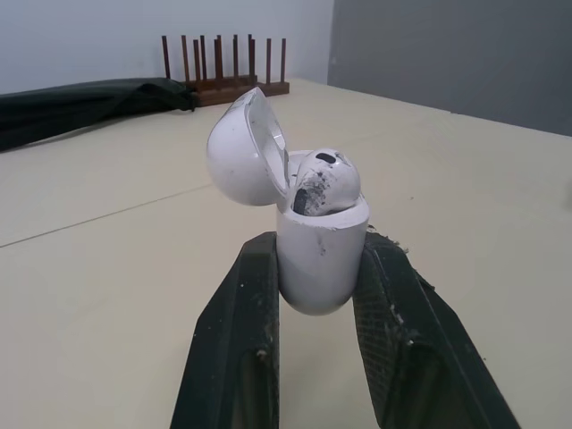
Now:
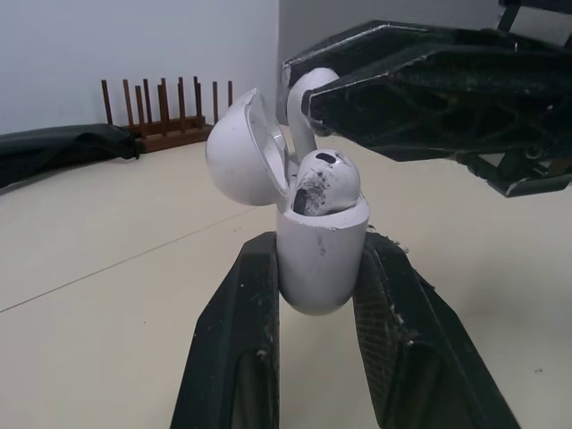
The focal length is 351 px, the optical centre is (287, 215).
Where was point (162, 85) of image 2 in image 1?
[218, 41]
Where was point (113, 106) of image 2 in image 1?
[171, 61]
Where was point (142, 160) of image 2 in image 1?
[197, 113]
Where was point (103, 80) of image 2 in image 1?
[163, 36]
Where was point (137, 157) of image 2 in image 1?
[192, 110]
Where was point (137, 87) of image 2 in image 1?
[195, 42]
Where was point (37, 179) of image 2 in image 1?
[104, 125]
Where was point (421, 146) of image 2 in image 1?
moved
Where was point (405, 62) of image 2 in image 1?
moved
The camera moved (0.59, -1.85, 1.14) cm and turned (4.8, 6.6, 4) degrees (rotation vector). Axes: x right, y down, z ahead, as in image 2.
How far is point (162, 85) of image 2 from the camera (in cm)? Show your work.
Match in image 1: (218, 41)
Lens distortion: small
With the camera's turn undone = (218, 41) rotated by (-4.8, -6.6, -4) degrees = (167, 78)
Shift in y = 78 - 85 = -7 px, too small to triangulate
Depth by eye ~ 62.2 cm
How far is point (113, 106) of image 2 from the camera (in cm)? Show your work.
Match in image 1: (171, 61)
Lens distortion: small
With the camera's turn undone = (171, 61) rotated by (-4.8, -6.6, -4) degrees = (119, 98)
Shift in y = 98 - 106 = -8 px, too small to triangulate
Depth by eye ~ 62.4 cm
